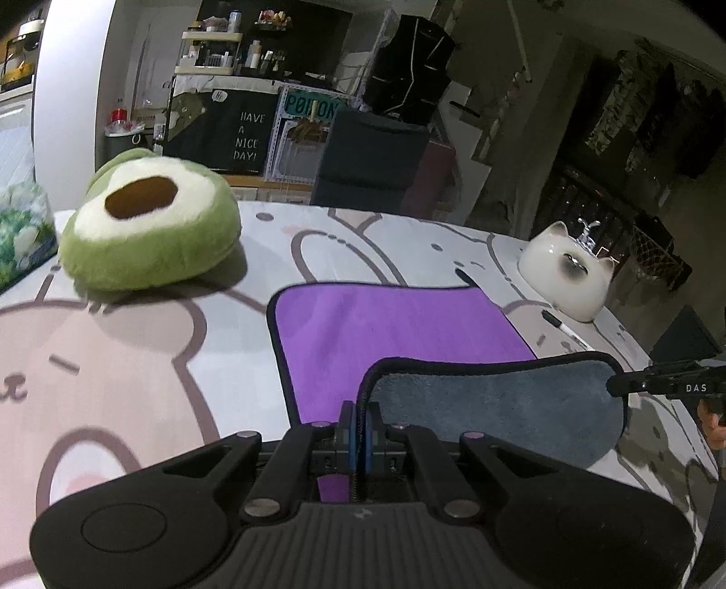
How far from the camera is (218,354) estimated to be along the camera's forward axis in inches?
9.42

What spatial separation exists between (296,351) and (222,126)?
5.954 ft

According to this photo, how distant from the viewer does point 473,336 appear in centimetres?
34.8

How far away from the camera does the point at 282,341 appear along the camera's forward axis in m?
0.264

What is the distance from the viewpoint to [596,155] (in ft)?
5.043

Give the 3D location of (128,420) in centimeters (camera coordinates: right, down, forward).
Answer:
(-15.1, 5.8, 17.6)

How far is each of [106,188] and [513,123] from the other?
3151mm

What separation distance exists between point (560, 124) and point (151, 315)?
10.466 ft

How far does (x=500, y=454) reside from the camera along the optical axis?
0.276ft

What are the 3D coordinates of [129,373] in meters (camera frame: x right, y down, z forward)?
(-0.166, 0.030, 0.200)

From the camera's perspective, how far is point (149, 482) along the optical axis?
0.198ft

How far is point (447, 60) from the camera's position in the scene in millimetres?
1449

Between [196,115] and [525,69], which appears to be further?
[525,69]

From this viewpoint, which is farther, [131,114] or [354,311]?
[131,114]

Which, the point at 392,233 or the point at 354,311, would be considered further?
the point at 392,233

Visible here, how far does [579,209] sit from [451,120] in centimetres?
146.5

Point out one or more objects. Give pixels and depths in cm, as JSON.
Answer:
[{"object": "avocado plush", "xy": [150, 218], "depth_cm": 21.3}, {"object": "bear-print tabletop", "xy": [136, 363], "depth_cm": 20.8}]

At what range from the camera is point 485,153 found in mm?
2106
